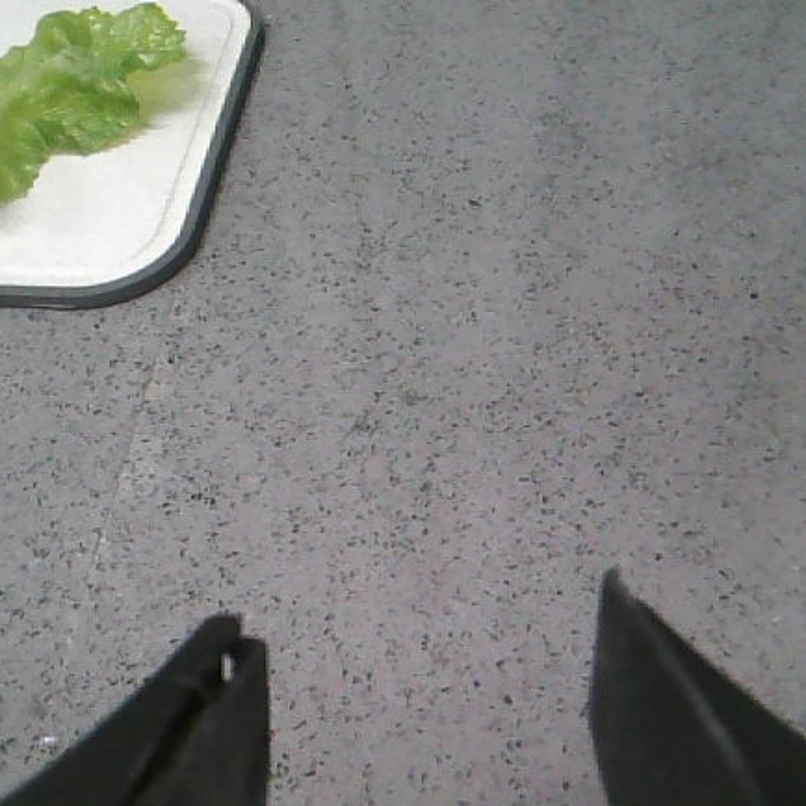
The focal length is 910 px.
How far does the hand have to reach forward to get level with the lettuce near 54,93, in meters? 0.357 meters
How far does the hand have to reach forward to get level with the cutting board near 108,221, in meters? 0.303 meters
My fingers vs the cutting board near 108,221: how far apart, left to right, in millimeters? left 134 millimeters
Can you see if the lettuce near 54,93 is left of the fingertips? yes
